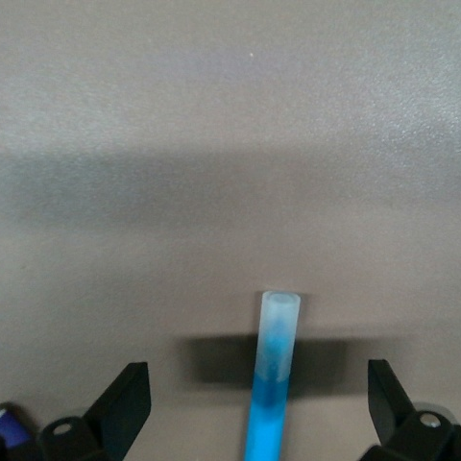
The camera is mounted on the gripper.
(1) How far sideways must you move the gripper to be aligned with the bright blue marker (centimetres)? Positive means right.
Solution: 0.7
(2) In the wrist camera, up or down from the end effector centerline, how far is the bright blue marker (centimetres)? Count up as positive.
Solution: -0.3
